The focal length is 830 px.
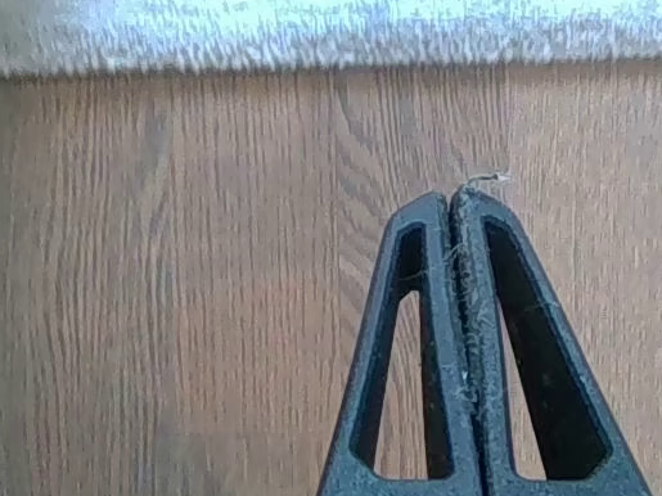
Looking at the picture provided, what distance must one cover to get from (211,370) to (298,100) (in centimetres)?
21.0

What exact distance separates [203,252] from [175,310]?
48 mm

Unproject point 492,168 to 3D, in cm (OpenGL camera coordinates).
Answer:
(11.9, 5.8, -60.2)

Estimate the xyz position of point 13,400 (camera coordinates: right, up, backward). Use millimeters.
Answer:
(-236, -114, -633)

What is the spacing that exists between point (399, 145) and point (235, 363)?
200mm

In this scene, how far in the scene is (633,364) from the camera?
0.584 metres

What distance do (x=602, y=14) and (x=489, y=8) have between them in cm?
8.2

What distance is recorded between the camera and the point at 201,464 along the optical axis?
61.6cm

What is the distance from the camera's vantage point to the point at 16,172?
63.8 centimetres

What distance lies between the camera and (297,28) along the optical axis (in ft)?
2.007

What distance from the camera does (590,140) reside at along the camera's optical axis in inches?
23.44

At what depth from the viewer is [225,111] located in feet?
2.046

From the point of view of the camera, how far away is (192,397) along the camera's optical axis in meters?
0.619

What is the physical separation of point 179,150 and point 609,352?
1.144ft

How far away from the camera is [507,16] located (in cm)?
59.8

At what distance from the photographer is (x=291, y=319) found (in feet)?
2.011

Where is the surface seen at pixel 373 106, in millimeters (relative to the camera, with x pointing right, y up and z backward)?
(32, 105, -612)

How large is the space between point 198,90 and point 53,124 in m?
0.113
